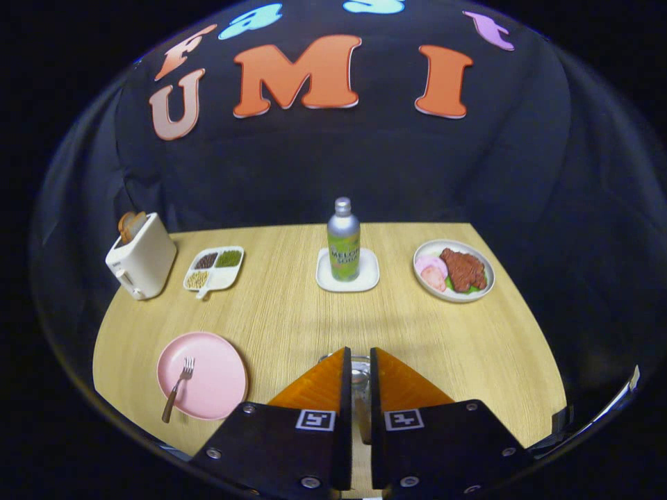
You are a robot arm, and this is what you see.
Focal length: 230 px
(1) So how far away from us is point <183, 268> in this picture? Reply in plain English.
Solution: That's 21.8 inches.
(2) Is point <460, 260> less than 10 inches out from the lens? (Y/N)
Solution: N
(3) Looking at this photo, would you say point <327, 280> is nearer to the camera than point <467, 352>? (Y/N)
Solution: N
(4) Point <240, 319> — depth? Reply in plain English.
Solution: Its depth is about 16.1 inches.
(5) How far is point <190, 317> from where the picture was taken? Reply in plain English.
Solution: It's 16.3 inches away.
